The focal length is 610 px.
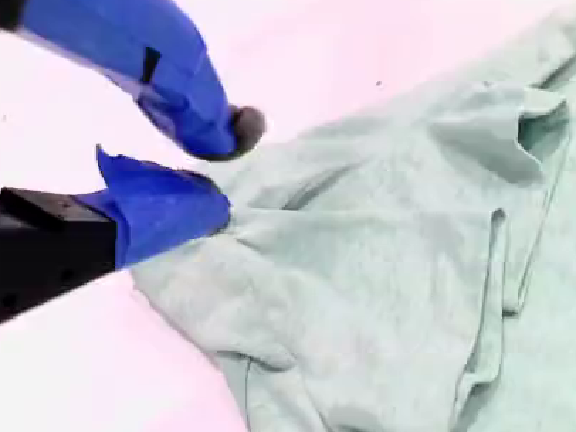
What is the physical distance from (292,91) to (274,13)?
7.6 cm

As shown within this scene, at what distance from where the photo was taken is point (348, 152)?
0.226 meters

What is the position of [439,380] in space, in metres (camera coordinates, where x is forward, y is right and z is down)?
(0.164, 0.040, 0.048)

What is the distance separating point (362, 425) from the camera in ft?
0.535

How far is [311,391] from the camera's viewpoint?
0.180 m

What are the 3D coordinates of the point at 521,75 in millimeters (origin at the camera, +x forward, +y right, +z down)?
(199, 75, -50)

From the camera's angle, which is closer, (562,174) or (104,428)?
(562,174)

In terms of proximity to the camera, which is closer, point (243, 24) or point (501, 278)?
point (501, 278)

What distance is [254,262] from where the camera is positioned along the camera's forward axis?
21.6 cm

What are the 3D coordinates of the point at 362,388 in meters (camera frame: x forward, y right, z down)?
(0.170, 0.021, 0.053)

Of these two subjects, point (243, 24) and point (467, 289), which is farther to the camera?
point (243, 24)

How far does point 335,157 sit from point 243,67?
12.8 cm

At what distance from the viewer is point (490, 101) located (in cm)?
19.3

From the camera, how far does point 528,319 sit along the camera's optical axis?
0.167 metres

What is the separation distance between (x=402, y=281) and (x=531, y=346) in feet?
0.131

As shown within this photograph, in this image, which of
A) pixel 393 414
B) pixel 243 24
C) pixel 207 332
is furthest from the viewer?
pixel 243 24

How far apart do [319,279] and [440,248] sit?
0.136 ft

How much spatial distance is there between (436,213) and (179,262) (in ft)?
0.336

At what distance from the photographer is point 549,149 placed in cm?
18.7

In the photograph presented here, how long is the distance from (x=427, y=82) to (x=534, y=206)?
7.6 centimetres

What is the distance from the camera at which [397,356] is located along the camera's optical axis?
6.79 inches

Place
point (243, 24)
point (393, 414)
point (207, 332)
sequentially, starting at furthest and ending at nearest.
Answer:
point (243, 24) > point (207, 332) > point (393, 414)

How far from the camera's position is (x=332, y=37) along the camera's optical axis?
297mm
